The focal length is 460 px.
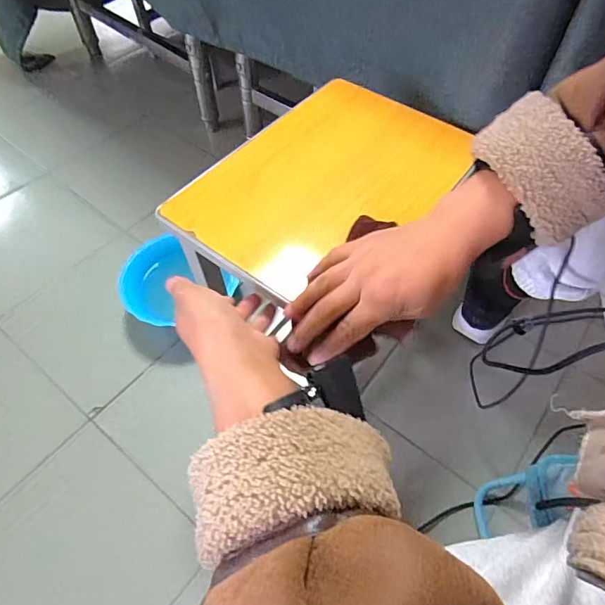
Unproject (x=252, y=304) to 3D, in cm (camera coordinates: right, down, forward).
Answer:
(-4.6, 0.1, 44.7)

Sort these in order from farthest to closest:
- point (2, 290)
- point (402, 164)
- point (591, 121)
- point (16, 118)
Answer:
point (16, 118) → point (2, 290) → point (402, 164) → point (591, 121)

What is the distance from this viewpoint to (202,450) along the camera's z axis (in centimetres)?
26.8

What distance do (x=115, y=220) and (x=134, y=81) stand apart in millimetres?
717

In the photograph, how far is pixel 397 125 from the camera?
1.800 ft

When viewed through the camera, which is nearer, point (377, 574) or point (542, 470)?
point (377, 574)

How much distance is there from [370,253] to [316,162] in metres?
0.190

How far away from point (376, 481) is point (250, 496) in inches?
2.64

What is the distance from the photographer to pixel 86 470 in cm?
77.1

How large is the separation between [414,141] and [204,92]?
0.777 m

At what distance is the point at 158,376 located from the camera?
860 mm

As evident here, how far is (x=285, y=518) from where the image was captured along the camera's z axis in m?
0.229

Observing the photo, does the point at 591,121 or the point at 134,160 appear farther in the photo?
the point at 134,160

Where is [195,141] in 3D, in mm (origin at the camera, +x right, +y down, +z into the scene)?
(-275, -422, 1192)

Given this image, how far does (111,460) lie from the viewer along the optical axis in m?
0.776

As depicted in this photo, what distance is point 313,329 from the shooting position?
37.3 centimetres

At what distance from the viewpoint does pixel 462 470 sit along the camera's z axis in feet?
2.471

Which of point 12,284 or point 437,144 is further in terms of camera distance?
point 12,284

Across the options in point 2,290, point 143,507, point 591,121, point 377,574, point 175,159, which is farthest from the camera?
point 175,159

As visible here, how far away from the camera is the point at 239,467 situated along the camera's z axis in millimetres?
247

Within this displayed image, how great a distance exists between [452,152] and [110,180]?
35.57 inches

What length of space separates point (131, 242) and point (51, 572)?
0.606m

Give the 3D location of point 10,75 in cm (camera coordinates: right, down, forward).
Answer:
(-85.4, -67.1, 137.3)
